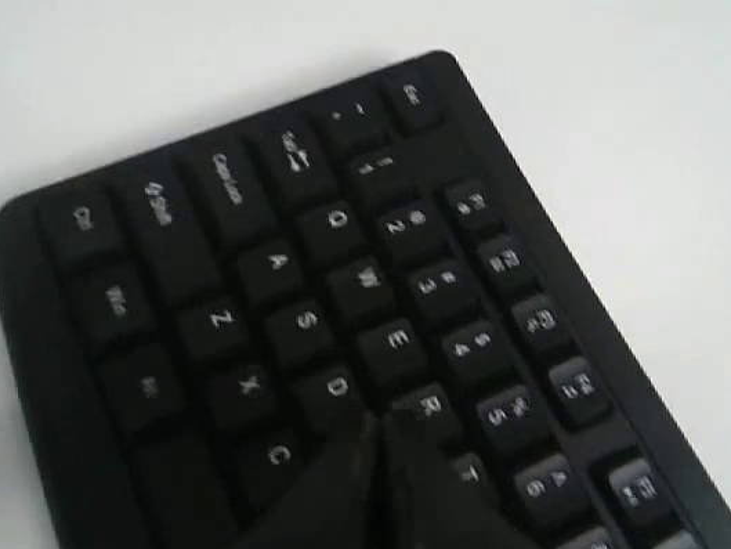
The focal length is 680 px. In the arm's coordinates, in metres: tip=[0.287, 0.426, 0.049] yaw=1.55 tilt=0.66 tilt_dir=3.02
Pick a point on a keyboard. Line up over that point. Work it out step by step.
Keyboard: pixel (344, 249)
Spot straight below the gripper: (359, 500)
Error right in the picture ≈ -0.004 m
Error up in the picture ≈ 0.063 m
Picture right, in the arm's axes = (cos(yaw), sin(yaw)) = (cos(1.55), sin(1.55)) = (0.021, 1.000)
Picture up, in the arm's axes = (-sin(yaw), cos(yaw)) = (-1.000, 0.021)
Move = error right × picture right + error up × picture up = -0.004 × (0.021, 1.000) + 0.063 × (-1.000, 0.021) = (-0.063, -0.003) m
Goal = tip + move = (0.287, 0.426) + (-0.063, -0.003) = (0.224, 0.423) m
Distance to move = √((-0.063)² + (-0.003)²) = 0.063 m
Already lined up (within 0.02 m)? 0.063 ≥ 0.02, so no
